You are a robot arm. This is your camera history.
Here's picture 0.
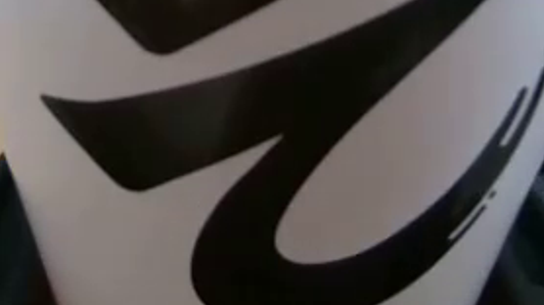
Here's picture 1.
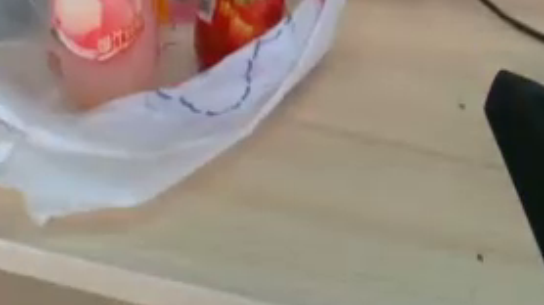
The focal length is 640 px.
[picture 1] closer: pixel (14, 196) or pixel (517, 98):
pixel (517, 98)
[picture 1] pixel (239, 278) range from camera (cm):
25.8
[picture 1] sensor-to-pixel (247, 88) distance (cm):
34.1
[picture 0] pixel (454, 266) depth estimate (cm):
7.6
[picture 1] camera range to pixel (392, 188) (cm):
31.8
